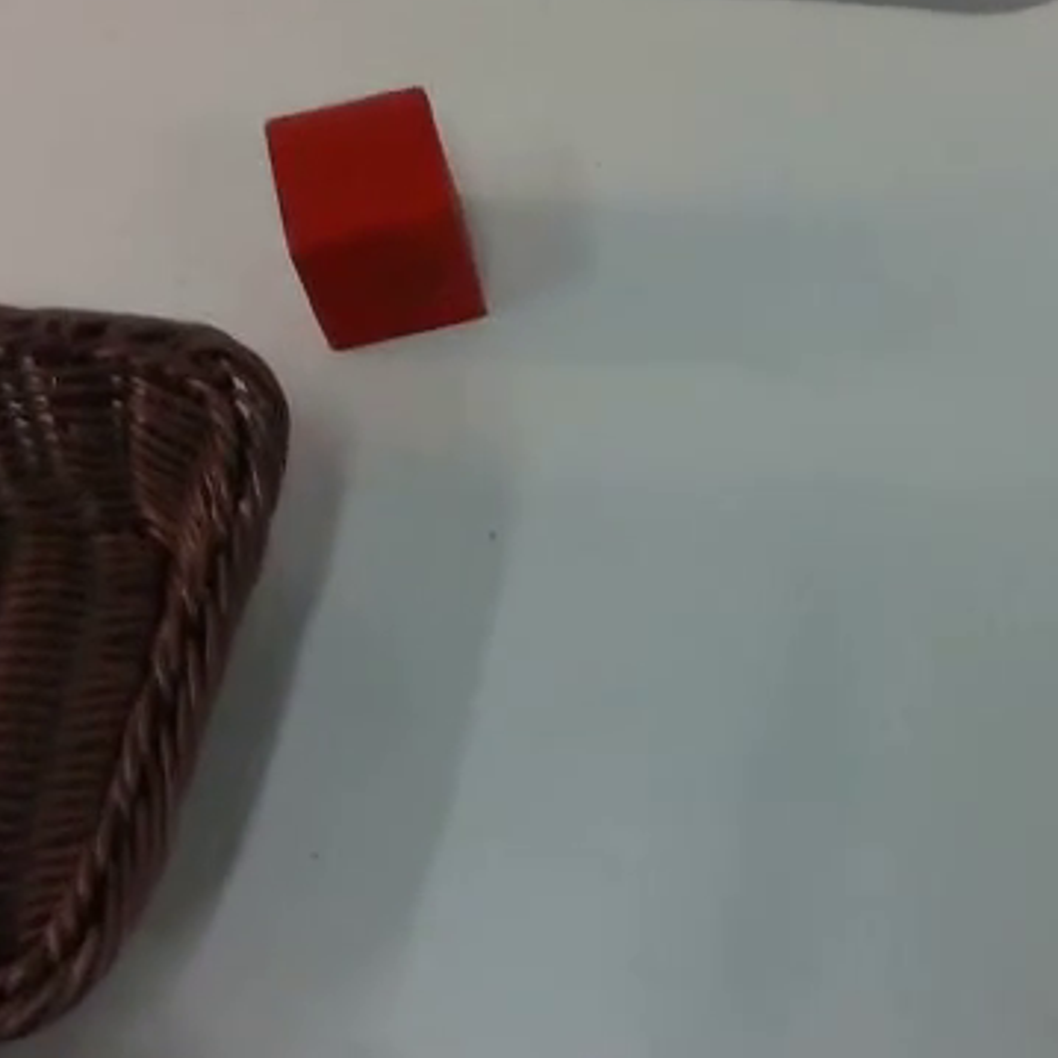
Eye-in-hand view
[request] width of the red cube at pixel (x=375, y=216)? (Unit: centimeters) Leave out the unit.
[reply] 5.0
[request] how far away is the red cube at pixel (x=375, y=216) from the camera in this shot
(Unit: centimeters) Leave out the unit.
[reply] 51.0
